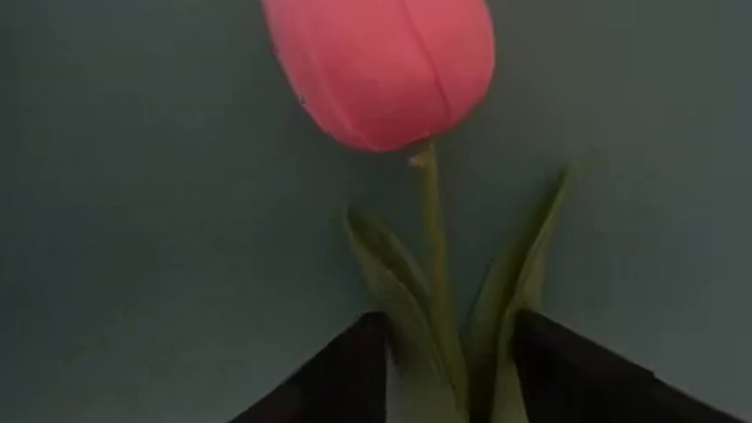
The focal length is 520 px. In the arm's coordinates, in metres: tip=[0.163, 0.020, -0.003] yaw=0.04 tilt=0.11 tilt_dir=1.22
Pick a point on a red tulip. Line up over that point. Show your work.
Red tulip: pixel (376, 37)
Where the gripper would land: (454, 332)
Offset right in the picture ≈ -0.016 m
Offset up in the picture ≈ 0.055 m
Picture right, in the arm's axes = (cos(yaw), sin(yaw)) = (cos(0.04), sin(0.04)) = (0.999, 0.040)
Picture up, in the arm's axes = (-sin(yaw), cos(yaw)) = (-0.040, 0.999)
Move = offset right × picture right + offset up × picture up = -0.016 × (0.999, 0.040) + 0.055 × (-0.040, 0.999) = (-0.018, 0.054) m
Goal = tip + move = (0.163, 0.020) + (-0.018, 0.054) = (0.145, 0.074) m
Distance to move = √((-0.018)² + 0.054²) = 0.057 m
Lined up before moving (within 0.02 m)? 0.057 ≥ 0.02, so no
